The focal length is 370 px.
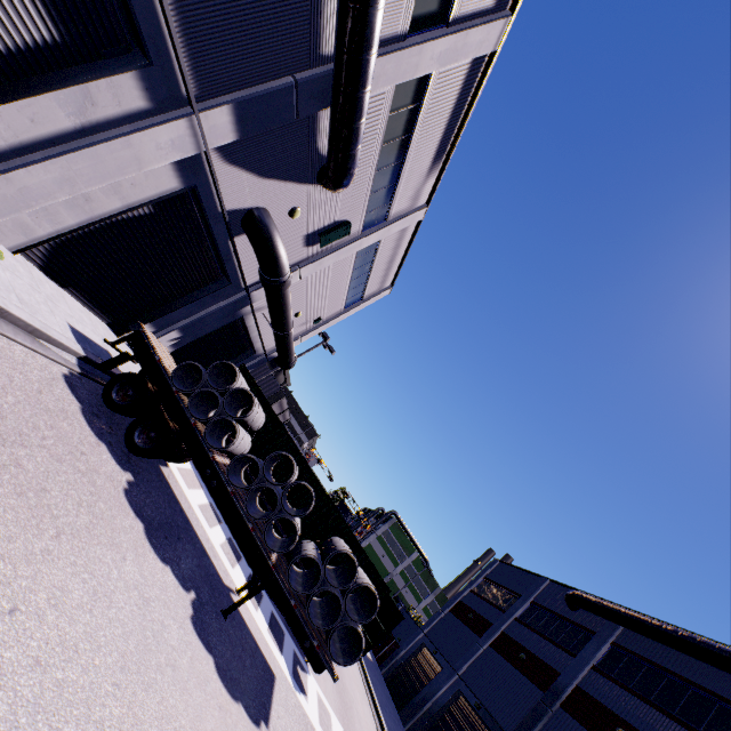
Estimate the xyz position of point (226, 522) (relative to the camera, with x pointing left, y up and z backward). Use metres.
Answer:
(3.49, -3.95, -9.20)

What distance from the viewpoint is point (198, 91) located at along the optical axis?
25.7 feet

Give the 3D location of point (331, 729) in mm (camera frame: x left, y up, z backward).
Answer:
(1018, -10987, -11039)

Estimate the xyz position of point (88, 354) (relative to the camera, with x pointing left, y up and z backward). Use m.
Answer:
(6.93, 0.27, -9.15)

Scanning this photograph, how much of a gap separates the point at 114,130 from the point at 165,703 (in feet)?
32.8

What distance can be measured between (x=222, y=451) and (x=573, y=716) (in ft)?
75.9

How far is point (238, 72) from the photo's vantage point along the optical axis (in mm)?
7969

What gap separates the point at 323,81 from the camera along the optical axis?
9133 millimetres

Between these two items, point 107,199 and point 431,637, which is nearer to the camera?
point 107,199

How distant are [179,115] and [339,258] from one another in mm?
10155

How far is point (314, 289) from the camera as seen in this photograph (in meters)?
19.4

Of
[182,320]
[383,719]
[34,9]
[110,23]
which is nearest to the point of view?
[34,9]

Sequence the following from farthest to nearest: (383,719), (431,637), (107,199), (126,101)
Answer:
(431,637) > (383,719) > (107,199) > (126,101)

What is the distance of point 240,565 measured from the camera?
39.4 feet

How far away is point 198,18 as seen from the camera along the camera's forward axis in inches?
266

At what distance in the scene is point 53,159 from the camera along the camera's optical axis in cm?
710

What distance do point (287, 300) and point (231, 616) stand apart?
10777 mm

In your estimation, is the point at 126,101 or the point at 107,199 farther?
the point at 107,199

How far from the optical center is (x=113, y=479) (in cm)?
729

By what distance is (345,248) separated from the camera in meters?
17.1

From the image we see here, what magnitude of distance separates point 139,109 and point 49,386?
5841 mm

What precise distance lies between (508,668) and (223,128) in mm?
32380

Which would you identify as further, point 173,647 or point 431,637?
point 431,637
